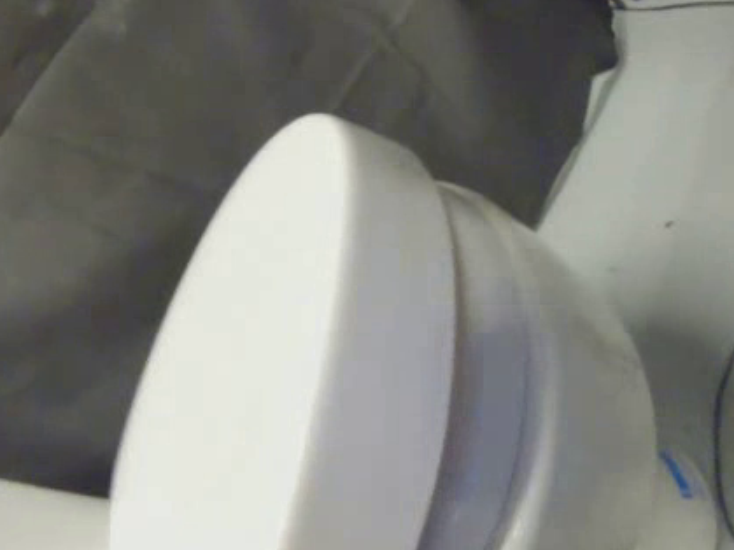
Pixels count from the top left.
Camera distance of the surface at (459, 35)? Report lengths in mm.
730mm
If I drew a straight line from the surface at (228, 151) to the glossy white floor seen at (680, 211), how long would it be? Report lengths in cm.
51.9cm
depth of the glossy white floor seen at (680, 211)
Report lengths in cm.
58.0cm
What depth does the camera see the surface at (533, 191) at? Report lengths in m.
0.805m
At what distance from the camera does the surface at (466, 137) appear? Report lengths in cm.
75.9cm
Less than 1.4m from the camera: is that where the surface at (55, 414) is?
Yes
